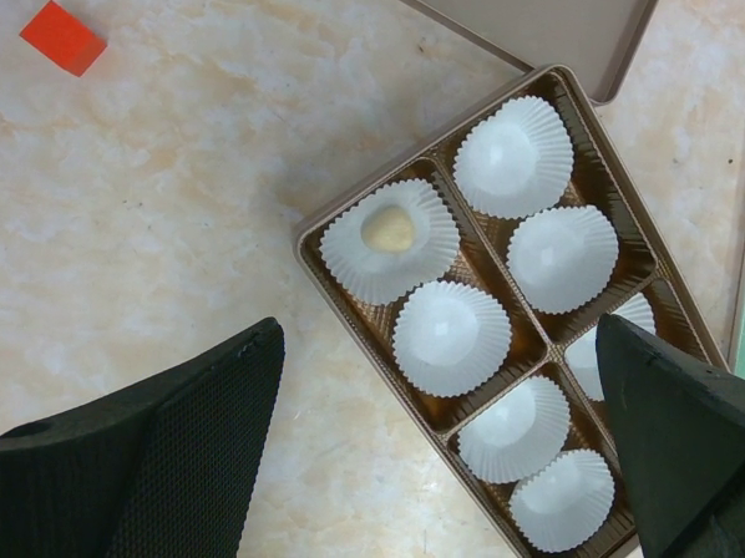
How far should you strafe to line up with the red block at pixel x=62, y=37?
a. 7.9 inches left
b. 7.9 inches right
a. 7.9 inches left
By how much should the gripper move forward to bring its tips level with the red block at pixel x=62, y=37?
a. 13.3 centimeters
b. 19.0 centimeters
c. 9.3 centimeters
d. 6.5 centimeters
b. 19.0 centimeters
